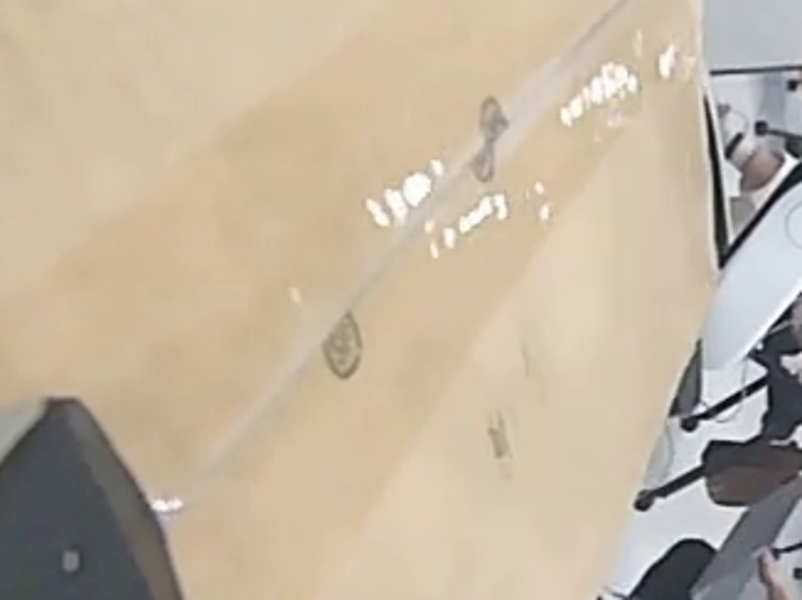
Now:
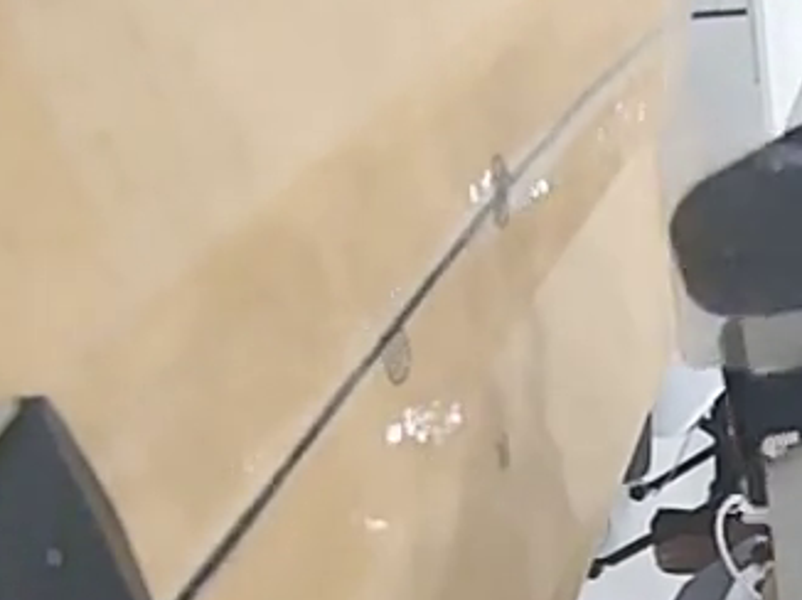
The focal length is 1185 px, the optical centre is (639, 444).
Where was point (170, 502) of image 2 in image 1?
hidden
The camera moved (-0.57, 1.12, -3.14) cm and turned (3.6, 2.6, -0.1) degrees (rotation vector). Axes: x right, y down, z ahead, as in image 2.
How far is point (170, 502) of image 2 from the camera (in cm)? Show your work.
Match in image 1: hidden, so can't triangulate
Estimated depth ≈ 14.0 cm
